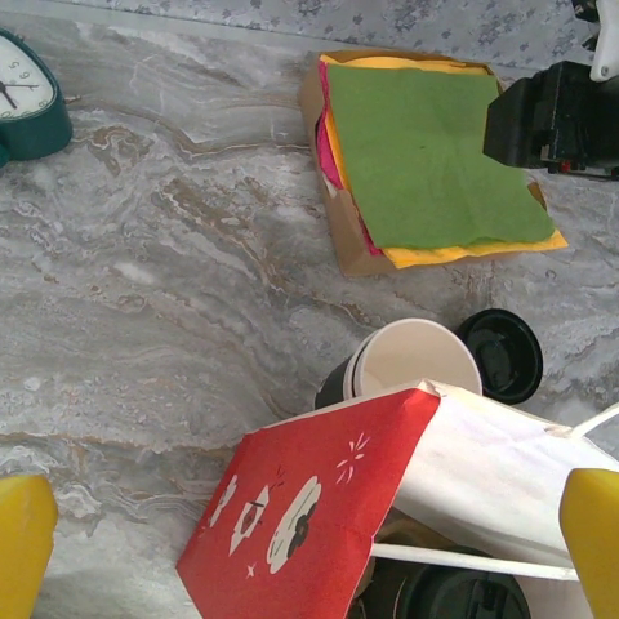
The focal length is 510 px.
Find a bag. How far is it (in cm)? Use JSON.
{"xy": [304, 497], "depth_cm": 20.9}
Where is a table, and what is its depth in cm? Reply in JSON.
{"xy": [137, 284], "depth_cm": 41.5}
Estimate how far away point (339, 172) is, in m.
0.449
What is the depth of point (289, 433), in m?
0.286
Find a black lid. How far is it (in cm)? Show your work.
Position in the image: (502, 355)
Endpoints: (485, 309), (525, 400)
Span in the image = sqrt((525 - 485)^2 + (400 - 309)^2) = 99 px
True span ≈ 9.0 cm
Distance from the camera = focal length * true span / span in the image = 510 * 9.0 / 99 = 46.4 cm
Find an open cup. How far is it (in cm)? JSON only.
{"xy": [414, 361], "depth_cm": 33.6}
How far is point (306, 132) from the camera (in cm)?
51.1
